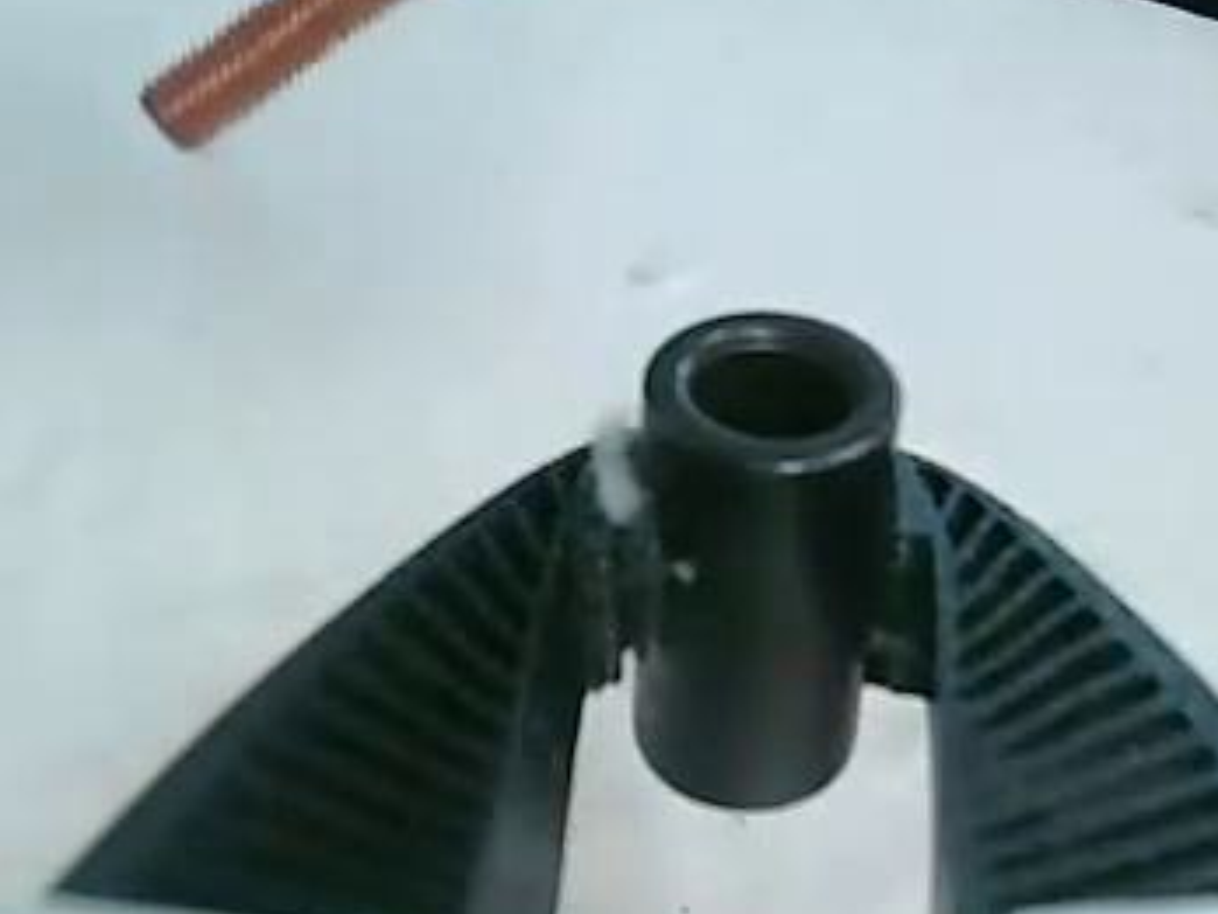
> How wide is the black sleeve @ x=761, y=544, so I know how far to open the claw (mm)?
I'd say 20 mm.
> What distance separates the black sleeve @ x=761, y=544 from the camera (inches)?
Looks like 4.8 in.
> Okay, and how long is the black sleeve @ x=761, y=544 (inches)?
I'd guess 1.7 in.
